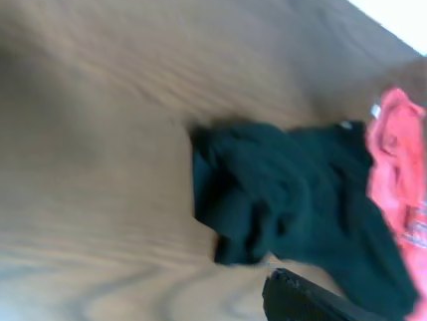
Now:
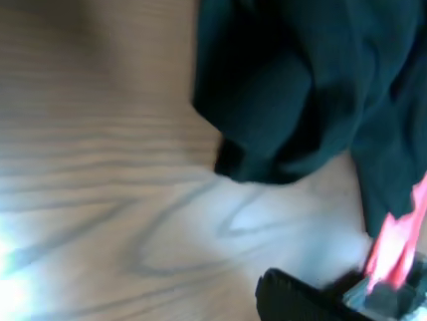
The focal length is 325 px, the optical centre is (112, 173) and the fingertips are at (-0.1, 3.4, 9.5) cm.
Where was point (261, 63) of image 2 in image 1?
[226, 194]
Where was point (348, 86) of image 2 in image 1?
[265, 201]
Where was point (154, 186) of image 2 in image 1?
[175, 262]
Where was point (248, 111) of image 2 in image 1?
[222, 217]
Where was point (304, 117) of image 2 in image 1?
[254, 221]
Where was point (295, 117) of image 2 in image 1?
[249, 221]
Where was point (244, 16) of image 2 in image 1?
[216, 173]
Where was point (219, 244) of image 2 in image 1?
out of view
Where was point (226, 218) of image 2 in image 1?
[229, 301]
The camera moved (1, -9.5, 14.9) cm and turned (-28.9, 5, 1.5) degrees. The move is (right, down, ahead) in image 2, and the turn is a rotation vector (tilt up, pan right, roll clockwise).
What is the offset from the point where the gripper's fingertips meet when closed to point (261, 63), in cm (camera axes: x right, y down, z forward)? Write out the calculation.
Same point in image 1: (226, 194)
Lens distortion: small
Corrected for the turn = (226, 194) rotated by (28.9, -5, -1.5) degrees = (203, 19)
Disparity in x = 203 - 261 = -58 px
Pixels from centre = 203 - 112 = 91 px
Depth = (focal length × move right - pixels from centre × move ahead) / disparity = (325 × 1 - 91 × 14.9) / (-58) = (325 - 1355.9) / (-58) = -1030.9 / (-58) = 17.8 cm
Right of the camera = (x - centre x) × depth / focal length = (261 - 112) × 17.8 / 325 = 8.2 cm
Down from the camera = (y - centre y) × depth / focal length = (63 - 173) × 17.8 / 325 = -6.0 cm
From the fingertips = (right, down, depth) - fingertips = (8.2, -6.0, 17.8) - (-0.1, 3.4, 9.5) = (8.3, -9.4, 8.3) cm
Would the fingertips close on that exact spot? no
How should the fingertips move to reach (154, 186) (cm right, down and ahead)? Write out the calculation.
Same point in image 1: (175, 262)
Lens distortion: small
Corrected for the turn = (175, 262) rotated by (28.9, -5, -1.5) degrees = (145, 93)
Disparity in y = 93 - 186 = -93 px
Pixels from centre = 93 - 173 = -80 px
Depth = (focal length × move down - pixels from centre × move ahead) / disparity = (325 × (-9.5) - (-80) × 14.9) / (-93) = (-3087.5 - (-1192)) / (-93) = -1895.5 / (-93) = 20.4 cm
Right of the camera = (x - centre x) × depth / focal length = (154 - 112) × 20.4 / 325 = 2.6 cm
Down from the camera = (y - centre y) × depth / focal length = (186 - 173) × 20.4 / 325 = 0.8 cm
From the fingertips = (right, down, depth) - fingertips = (2.6, 0.8, 20.4) - (-0.1, 3.4, 9.5) = (2.7, -2.6, 10.9) cm
Would the fingertips close on that exact spot? no
